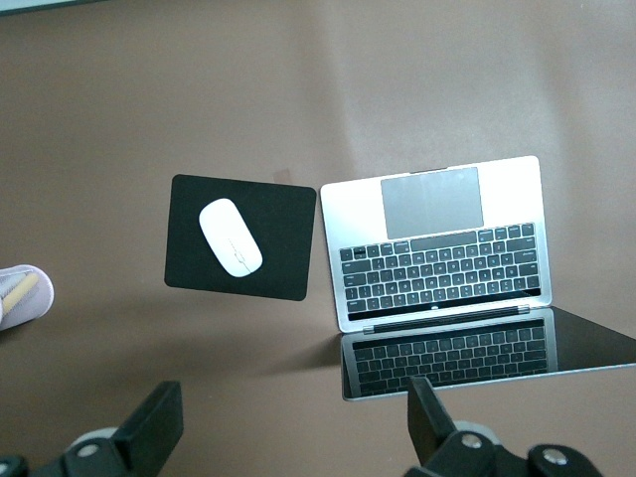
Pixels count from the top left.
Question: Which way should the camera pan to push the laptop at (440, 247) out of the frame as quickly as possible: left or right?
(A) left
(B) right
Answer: (A)

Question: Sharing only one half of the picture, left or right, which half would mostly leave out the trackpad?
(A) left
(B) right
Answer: (A)

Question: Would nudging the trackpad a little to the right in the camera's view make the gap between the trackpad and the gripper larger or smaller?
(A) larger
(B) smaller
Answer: (A)

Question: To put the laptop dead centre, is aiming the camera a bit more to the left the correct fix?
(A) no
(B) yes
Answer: (A)

